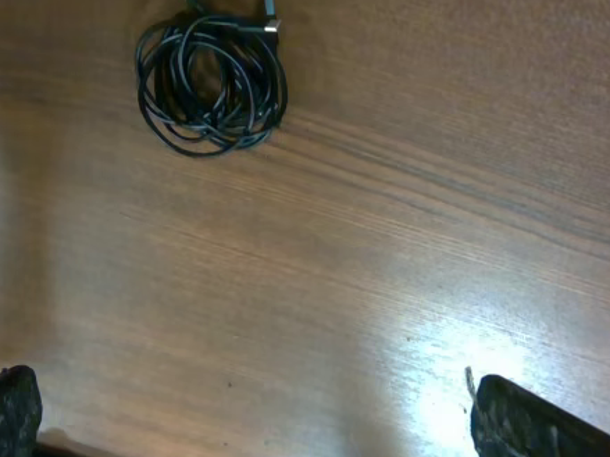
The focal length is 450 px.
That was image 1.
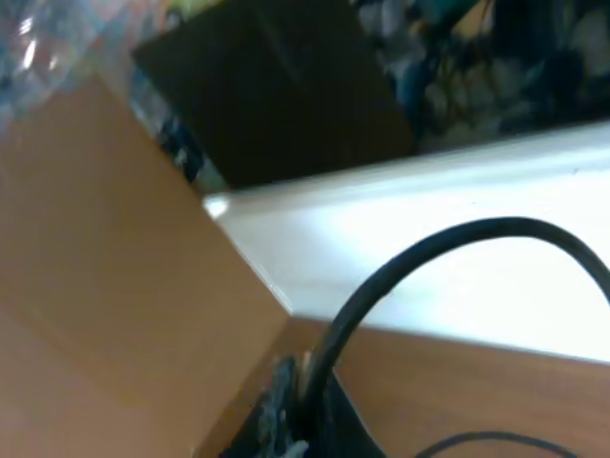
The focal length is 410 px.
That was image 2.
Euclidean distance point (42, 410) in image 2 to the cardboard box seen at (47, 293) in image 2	212 mm
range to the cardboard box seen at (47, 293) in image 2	758 mm
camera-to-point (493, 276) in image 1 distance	321 mm
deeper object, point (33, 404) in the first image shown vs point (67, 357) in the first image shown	point (67, 357) in the first image shown
